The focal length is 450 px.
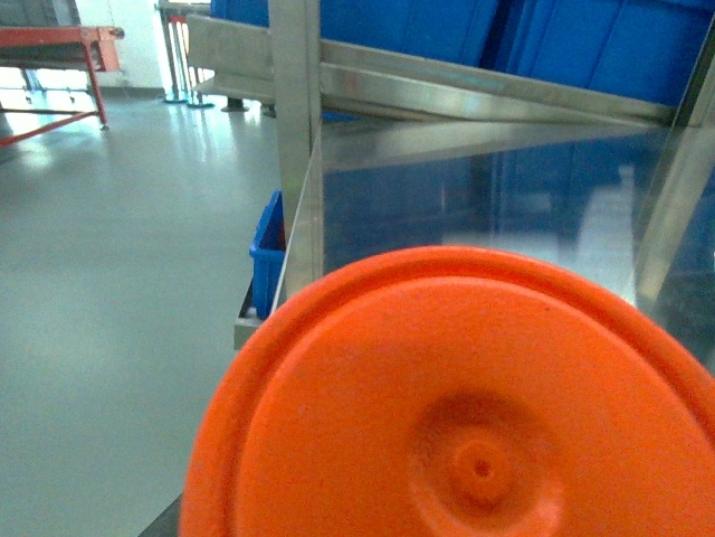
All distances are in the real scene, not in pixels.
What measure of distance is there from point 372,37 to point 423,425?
787 millimetres

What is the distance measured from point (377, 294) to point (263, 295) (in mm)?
896

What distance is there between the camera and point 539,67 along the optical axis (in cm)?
72.3

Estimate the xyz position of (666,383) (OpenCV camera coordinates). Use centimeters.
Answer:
(4.6, 1.6, 6.9)

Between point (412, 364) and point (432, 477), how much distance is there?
0.017m

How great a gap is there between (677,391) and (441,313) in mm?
38

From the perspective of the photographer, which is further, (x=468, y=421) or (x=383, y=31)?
(x=383, y=31)

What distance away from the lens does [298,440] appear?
6.9cm

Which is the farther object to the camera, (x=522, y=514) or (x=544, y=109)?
(x=544, y=109)

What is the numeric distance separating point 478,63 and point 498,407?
2.715ft

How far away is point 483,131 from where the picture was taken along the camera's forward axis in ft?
2.059

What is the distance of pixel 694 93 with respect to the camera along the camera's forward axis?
2.247 feet

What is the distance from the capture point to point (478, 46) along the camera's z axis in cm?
75.0

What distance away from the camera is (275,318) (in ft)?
0.249

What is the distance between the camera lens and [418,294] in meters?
0.075

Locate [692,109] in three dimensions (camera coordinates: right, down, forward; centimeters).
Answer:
(50.5, -26.0, 69.1)

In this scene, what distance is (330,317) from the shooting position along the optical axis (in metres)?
0.075

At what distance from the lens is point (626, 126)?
0.698 meters

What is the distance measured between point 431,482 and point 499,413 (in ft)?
0.050

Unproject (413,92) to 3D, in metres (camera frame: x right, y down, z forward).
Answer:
(0.070, -0.272, 0.660)

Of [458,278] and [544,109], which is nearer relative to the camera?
[458,278]
